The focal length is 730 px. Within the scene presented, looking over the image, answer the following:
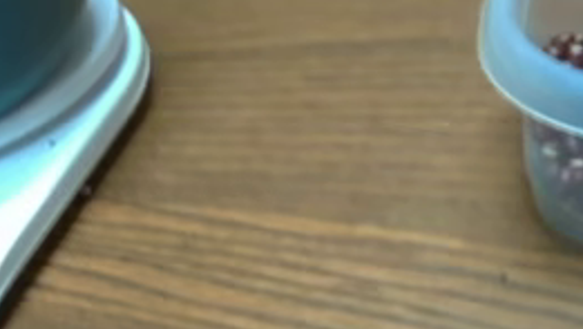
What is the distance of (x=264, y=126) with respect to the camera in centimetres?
30.3

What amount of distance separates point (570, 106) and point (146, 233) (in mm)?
155

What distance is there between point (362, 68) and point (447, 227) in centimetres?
10.2

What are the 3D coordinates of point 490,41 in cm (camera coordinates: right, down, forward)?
(5.4, -3.3, 19.8)

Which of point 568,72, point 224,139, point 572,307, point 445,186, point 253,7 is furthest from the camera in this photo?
point 253,7

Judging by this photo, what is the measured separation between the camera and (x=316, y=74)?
323 millimetres

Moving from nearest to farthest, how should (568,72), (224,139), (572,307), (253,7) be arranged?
(568,72) < (572,307) < (224,139) < (253,7)

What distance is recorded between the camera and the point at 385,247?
0.797 ft

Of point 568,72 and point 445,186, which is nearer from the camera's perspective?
point 568,72

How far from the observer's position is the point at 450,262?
0.767ft

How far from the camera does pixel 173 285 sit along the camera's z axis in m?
0.24

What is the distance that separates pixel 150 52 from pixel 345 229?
15.8 centimetres

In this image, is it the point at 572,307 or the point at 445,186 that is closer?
the point at 572,307

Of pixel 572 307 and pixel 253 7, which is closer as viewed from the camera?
pixel 572 307

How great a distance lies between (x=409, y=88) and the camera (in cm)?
30.6

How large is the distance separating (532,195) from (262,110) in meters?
0.12

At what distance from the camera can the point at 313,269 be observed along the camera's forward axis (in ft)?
0.79

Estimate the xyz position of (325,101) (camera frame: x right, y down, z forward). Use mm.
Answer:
(14, -26, 308)

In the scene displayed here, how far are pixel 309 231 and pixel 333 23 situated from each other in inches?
5.31

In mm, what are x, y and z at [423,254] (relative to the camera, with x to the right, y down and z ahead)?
(44, 30, 239)

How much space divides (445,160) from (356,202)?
1.53 inches

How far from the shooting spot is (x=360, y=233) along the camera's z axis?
0.25m

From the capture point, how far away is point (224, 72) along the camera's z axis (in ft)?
1.10
